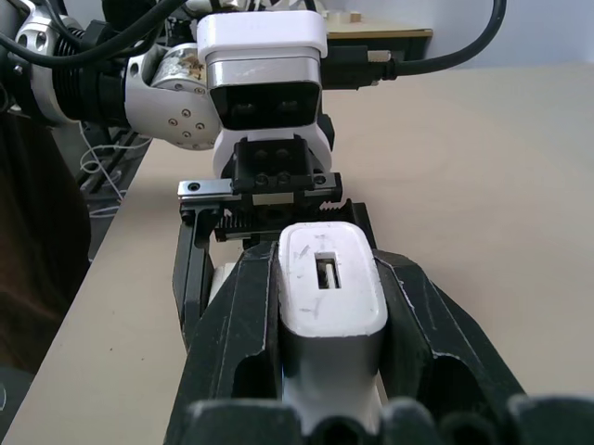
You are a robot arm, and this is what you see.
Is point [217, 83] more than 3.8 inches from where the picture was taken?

yes

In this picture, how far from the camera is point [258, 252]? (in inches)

3.4 inches

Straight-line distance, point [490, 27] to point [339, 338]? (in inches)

6.3 inches

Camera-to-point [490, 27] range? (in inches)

6.2 inches

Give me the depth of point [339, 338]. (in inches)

2.7 inches

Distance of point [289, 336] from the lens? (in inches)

2.8 inches

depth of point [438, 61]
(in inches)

6.0 inches

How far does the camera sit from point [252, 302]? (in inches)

2.7 inches

